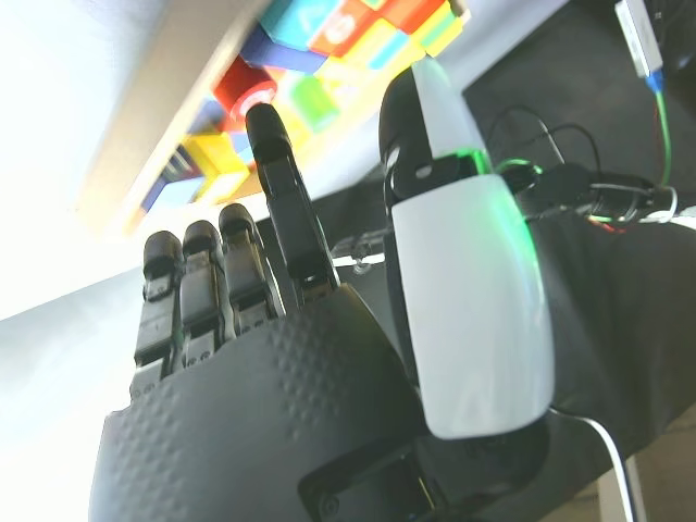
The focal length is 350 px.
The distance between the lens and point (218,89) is 0.149 meters.
